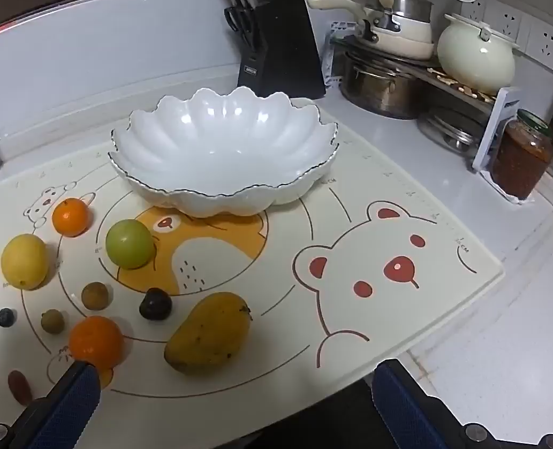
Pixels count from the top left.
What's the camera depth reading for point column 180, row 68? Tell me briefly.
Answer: Maybe 0.587 meters.
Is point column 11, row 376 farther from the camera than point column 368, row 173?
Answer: no
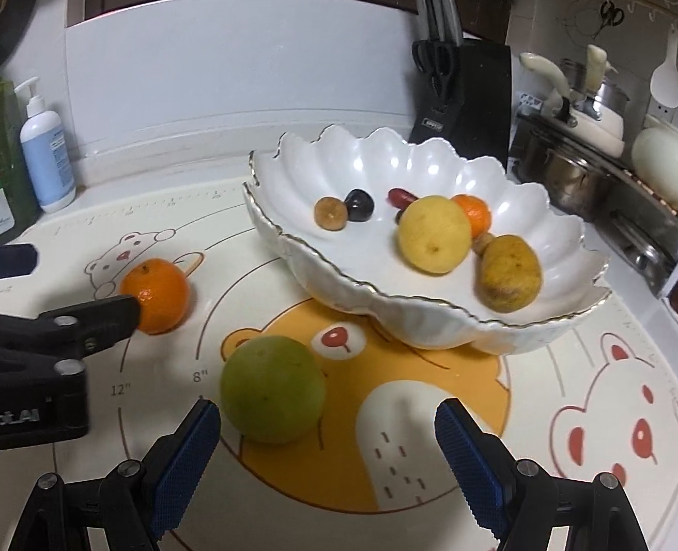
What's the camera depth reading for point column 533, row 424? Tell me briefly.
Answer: Maybe 0.152 meters.
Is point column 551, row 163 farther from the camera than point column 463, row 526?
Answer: yes
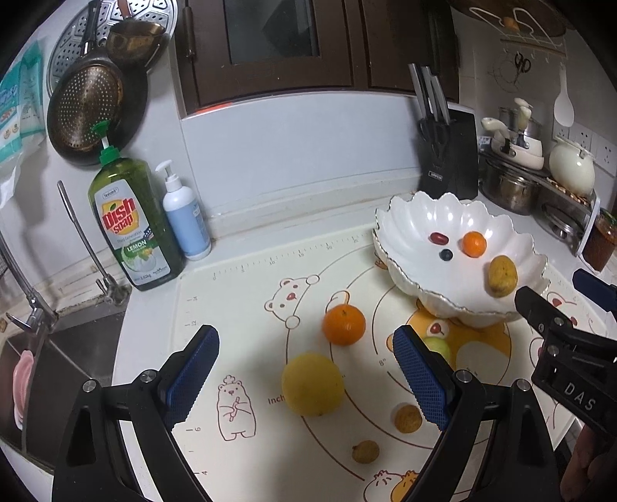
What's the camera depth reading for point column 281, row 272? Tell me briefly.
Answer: Maybe 0.361 meters.
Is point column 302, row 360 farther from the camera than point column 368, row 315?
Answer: no
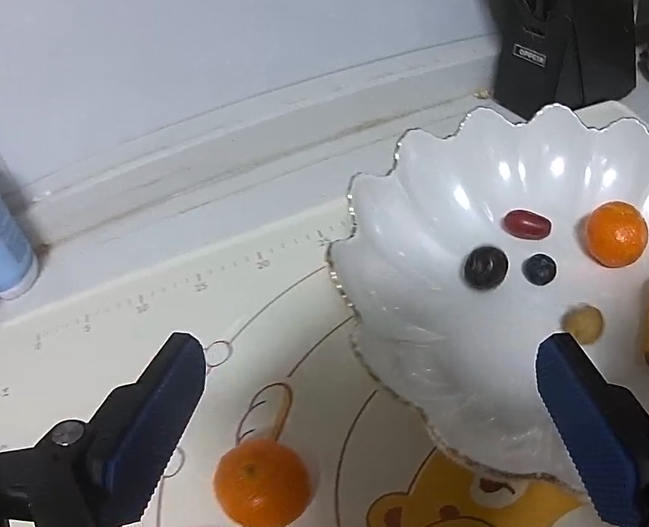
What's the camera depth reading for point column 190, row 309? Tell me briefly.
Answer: Maybe 0.323 meters.
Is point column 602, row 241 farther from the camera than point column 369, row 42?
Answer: no
